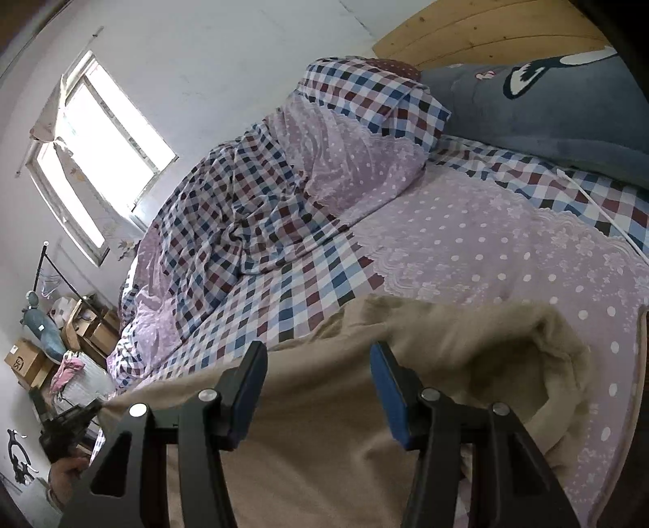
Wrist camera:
So how far away from us is the point at 119,195 in this picture? Use centimetres. No need to be exact. Reply in plain English. -> The depth of the point at 119,195 is 104 cm.
Along the viewing direction, how far away is the point at 332,287? Use centimetres. No need to be exact. Reply in plain English. -> In camera coordinates, the point at 332,287 has a depth of 37 cm.
Could you work out the distance between the point at 125,270 and the point at 185,178? Use centimetres. No need to be exact. Reply in plain English. -> The distance separating the point at 125,270 and the point at 185,178 is roughly 86 cm.
Say the depth of the point at 531,276. Use centimetres. No need to be exact. Reply in plain English. -> From where the picture was taken, the point at 531,276 is about 18 cm away.
How far does the point at 389,94 lie from the point of view of this shot? Use centimetres. No need to be exact. Reply in plain English. -> The point at 389,94 appears at a camera distance of 40 cm.
As seen in the photo, which lies farther from the camera: the point at 125,270 or the point at 185,178? Reply in plain English. -> In terms of distance to the camera, between the point at 125,270 and the point at 185,178 the larger belongs to the point at 125,270.
What's the z-distance of the point at 276,171 from the camera? Use centimetres. No need to be exact. Reply in plain English. -> The point at 276,171 has a depth from the camera of 70 cm.
